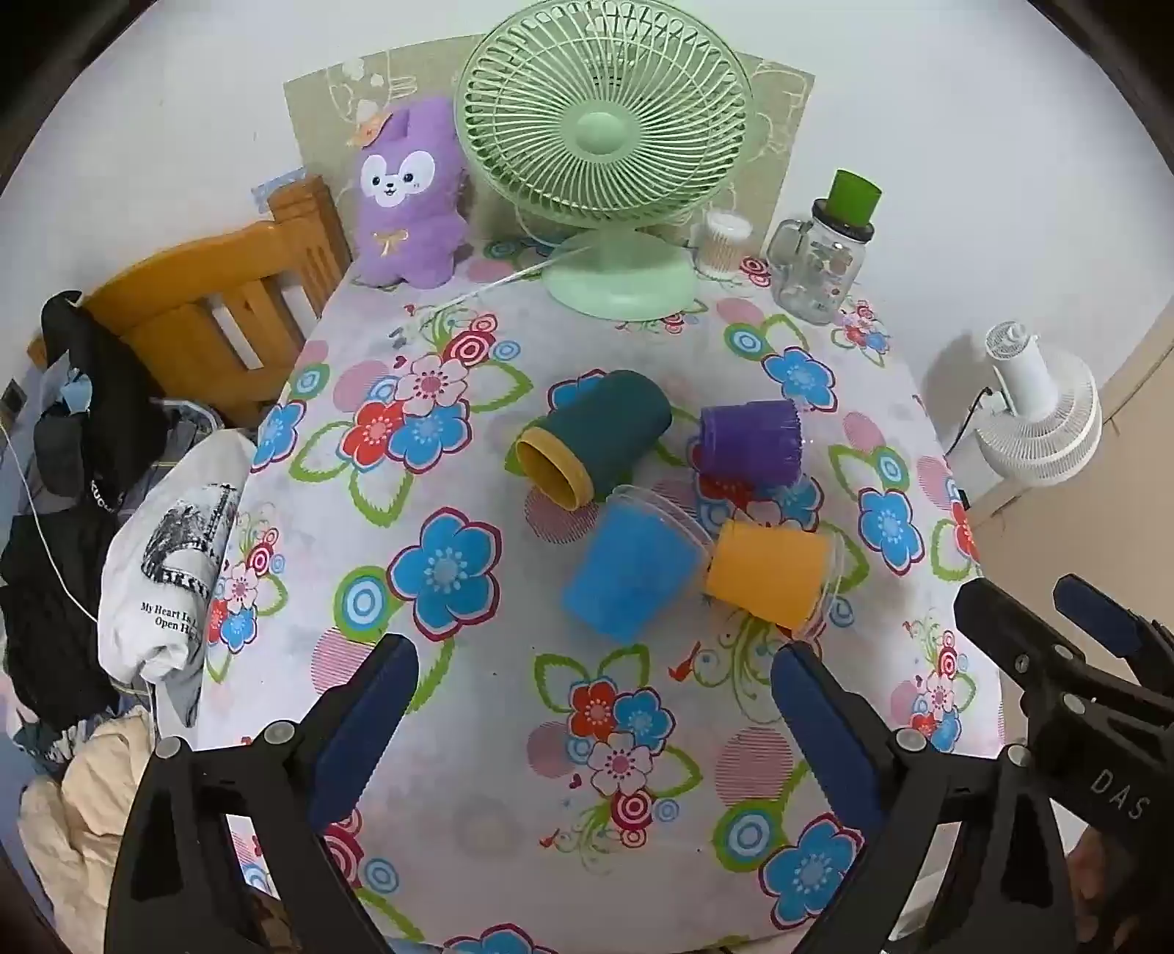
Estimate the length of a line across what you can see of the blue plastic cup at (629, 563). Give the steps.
Real span ≈ 6.4 cm
Endpoints: (590, 544), (683, 590)
Span in the image = √((683 - 590)² + (590 - 544)²) = 104 px
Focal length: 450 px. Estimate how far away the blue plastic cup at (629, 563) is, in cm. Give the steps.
Depth = focal length · real span / span in the image = 450 · 6.4 / 104 = 27.7 cm
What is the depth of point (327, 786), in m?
0.062
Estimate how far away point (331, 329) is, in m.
0.421
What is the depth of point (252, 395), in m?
0.648
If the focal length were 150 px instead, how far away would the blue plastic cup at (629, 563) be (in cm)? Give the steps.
Depth = focal length · real span / span in the image = 150 · 6.4 / 104 = 9.2 cm
